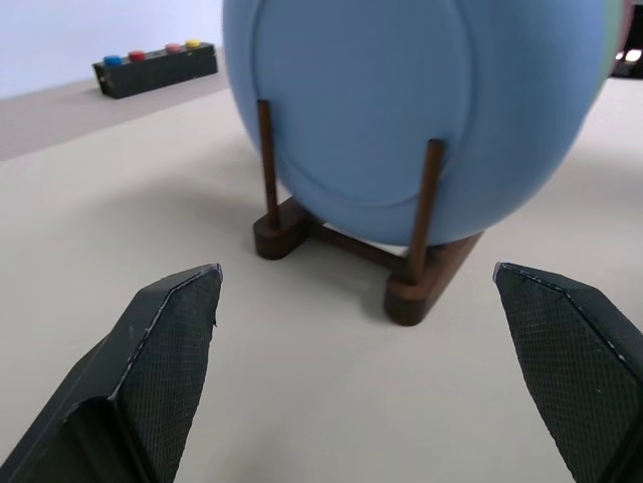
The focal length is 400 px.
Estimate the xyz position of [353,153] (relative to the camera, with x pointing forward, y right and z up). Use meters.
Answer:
(0.197, 0.015, 0.044)

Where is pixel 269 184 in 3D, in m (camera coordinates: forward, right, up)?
(0.236, -0.031, 0.034)

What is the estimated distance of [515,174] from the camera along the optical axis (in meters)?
0.17

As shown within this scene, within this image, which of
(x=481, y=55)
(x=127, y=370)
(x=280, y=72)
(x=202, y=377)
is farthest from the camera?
(x=280, y=72)

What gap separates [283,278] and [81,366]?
18.0cm

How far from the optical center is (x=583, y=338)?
68 mm

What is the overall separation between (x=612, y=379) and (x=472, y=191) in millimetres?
122

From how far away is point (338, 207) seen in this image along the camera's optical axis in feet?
0.74

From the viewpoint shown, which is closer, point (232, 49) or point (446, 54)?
point (446, 54)

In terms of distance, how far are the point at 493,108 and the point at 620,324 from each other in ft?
0.35

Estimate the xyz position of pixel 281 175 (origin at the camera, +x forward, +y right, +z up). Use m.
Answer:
(0.238, -0.024, 0.040)

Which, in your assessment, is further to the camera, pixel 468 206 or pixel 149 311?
pixel 468 206

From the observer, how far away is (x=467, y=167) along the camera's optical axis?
0.547 ft

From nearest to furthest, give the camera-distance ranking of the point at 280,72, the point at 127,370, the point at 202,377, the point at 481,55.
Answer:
the point at 127,370 → the point at 202,377 → the point at 481,55 → the point at 280,72

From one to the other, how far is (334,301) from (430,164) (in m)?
0.10

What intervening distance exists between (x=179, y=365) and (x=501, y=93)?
140 millimetres

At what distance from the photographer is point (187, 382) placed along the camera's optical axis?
7.8cm

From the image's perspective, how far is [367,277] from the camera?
242 mm

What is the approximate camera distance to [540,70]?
13.9cm

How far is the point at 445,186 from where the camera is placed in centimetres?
17.6

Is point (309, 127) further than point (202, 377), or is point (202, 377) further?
point (309, 127)

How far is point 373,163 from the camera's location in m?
0.19

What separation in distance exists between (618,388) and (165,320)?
0.242 feet
